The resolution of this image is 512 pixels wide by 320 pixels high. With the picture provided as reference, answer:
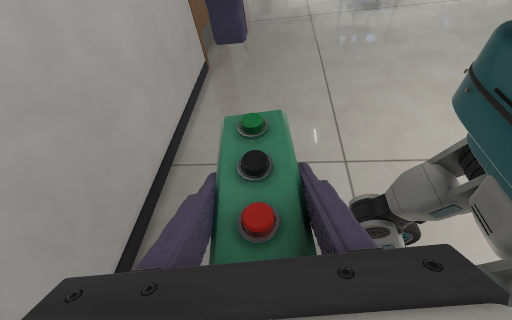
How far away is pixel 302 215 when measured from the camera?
0.149 metres

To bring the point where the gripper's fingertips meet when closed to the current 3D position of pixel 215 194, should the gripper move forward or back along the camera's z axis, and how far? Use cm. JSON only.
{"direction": "back", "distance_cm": 3.5}

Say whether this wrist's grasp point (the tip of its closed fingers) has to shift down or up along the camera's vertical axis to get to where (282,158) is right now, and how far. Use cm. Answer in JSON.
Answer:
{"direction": "up", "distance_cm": 1.9}

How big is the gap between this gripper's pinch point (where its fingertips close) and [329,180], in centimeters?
119.0

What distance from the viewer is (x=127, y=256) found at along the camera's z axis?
1094 millimetres

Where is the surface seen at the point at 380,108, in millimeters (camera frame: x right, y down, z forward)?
(905, -374, 1661)

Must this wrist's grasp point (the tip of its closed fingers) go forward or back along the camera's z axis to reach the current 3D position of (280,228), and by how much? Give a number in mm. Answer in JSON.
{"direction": "back", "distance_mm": 63}

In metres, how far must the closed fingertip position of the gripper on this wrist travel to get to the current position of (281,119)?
0.060

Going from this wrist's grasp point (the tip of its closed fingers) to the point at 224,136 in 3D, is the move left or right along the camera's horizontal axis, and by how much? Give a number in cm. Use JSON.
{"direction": "left", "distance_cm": 3.1}

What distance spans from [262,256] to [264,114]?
0.132 meters

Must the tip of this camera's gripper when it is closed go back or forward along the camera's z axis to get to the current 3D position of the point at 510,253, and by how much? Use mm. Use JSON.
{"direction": "forward", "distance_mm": 217}

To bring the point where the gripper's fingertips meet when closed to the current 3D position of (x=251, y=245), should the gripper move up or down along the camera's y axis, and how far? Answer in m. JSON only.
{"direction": "down", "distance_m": 0.034}

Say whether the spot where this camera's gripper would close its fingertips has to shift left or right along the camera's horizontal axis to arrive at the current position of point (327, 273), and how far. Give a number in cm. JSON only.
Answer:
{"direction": "right", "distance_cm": 1.8}

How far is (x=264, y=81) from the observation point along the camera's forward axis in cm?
207.3

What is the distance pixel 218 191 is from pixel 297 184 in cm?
5.8

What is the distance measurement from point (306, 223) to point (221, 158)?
0.281 ft

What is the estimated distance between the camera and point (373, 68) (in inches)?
78.94

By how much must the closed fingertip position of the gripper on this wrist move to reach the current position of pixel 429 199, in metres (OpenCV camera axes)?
(0.418, 0.078, 0.347)

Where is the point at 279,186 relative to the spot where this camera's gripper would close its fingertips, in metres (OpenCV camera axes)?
(0.014, 0.001, -0.042)

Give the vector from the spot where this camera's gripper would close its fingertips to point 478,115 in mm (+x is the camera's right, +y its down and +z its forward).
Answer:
(300, -79, 103)
